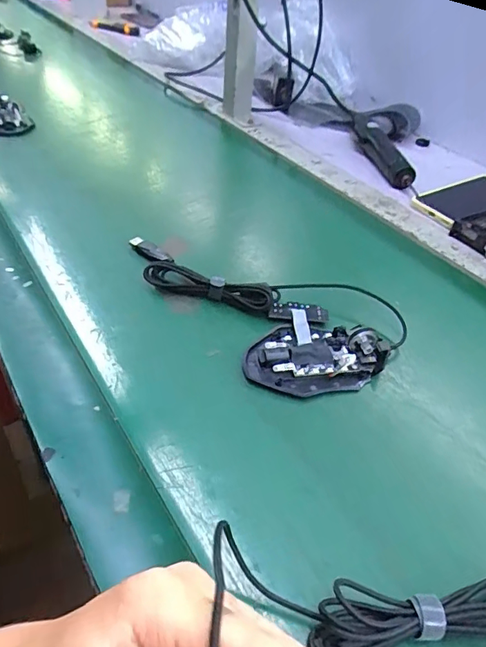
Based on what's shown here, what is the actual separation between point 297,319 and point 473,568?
0.724 ft

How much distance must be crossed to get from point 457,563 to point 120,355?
27.0cm

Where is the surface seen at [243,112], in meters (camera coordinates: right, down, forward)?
(0.001, -0.363, 0.801)

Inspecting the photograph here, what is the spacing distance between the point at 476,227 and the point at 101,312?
427mm

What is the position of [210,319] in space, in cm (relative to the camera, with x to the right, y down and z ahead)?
(-2.8, -0.3, 41.3)

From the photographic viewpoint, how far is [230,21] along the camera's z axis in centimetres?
70.2

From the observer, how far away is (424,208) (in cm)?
59.4

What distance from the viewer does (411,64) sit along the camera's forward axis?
796 millimetres

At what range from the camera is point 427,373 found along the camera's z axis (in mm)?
396

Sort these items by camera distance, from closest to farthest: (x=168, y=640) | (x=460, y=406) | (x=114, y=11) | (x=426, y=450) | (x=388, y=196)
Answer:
1. (x=168, y=640)
2. (x=426, y=450)
3. (x=460, y=406)
4. (x=388, y=196)
5. (x=114, y=11)

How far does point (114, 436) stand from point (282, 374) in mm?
132

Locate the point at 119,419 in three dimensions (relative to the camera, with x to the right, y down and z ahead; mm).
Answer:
(-88, 68, 332)

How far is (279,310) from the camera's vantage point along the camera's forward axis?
1.381 ft

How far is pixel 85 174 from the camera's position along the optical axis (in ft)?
2.475

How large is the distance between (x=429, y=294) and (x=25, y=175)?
0.649 m

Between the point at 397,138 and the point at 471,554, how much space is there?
678mm

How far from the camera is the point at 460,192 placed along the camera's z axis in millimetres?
640

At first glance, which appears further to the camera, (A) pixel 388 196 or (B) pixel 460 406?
(A) pixel 388 196

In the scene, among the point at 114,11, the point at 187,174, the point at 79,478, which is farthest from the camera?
the point at 114,11

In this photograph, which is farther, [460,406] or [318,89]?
[318,89]

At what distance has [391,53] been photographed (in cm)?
80.2

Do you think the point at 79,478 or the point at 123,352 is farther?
the point at 123,352

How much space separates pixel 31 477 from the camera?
1071 millimetres
